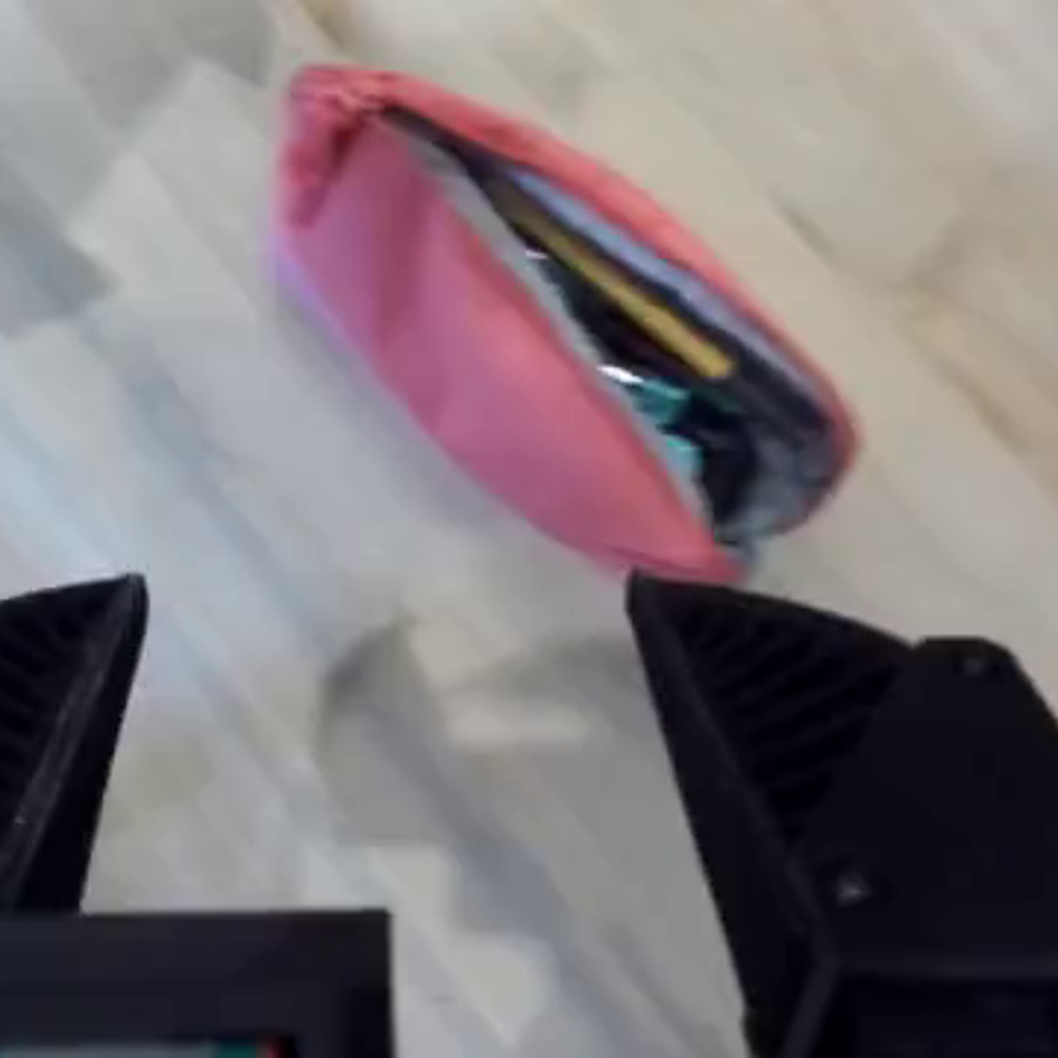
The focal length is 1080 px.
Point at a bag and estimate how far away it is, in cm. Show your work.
Position in the image: (574, 348)
Edge pixels: (299, 73), (763, 536)
Span in pixels = sqrt((763 - 299)^2 + (536 - 73)^2) = 655 px
Physical span ≈ 21.9 cm
Depth = focal length * physical span / span in pixels = 1080 * 21.9 / 655 = 36.1 cm
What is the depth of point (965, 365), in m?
0.39
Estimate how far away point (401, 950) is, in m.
0.41
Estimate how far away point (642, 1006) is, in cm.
39.4
